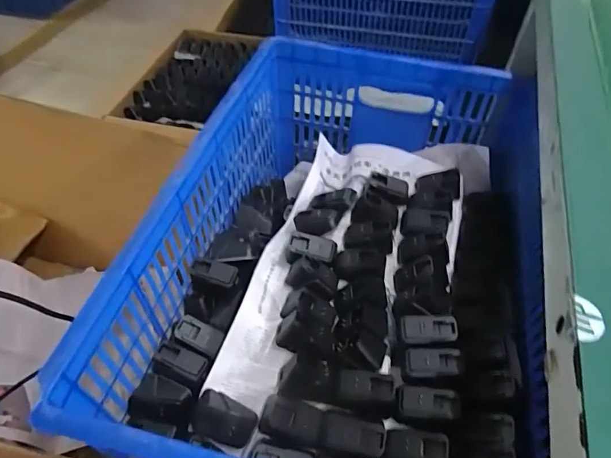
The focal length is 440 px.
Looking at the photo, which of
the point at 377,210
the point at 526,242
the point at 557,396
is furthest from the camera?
the point at 377,210

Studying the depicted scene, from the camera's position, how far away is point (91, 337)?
0.425 m

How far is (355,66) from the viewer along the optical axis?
0.761 metres

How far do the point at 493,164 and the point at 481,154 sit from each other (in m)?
0.032

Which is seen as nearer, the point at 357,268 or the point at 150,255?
the point at 150,255

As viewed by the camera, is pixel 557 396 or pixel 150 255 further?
pixel 150 255

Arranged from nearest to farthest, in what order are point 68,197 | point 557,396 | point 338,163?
1. point 557,396
2. point 338,163
3. point 68,197

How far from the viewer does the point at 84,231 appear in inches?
40.52

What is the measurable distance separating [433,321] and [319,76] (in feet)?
1.588

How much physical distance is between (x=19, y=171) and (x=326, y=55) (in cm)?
70.0

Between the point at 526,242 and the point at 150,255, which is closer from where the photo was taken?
the point at 150,255

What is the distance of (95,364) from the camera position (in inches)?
17.11

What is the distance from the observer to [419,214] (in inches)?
24.82

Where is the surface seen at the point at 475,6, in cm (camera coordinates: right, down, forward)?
(40.9, -53.3, 107.4)

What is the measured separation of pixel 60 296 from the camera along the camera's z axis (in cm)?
92.1

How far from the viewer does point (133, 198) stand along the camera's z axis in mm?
980

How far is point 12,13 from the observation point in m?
2.255

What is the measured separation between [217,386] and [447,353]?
264mm

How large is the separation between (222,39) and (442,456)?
60.48 inches

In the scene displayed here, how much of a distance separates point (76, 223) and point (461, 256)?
84.5cm

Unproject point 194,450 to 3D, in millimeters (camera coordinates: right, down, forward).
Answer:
(-87, 175, 343)

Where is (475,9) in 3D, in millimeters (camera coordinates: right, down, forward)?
(413, -529, 1081)

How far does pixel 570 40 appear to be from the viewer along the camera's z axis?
0.618 meters
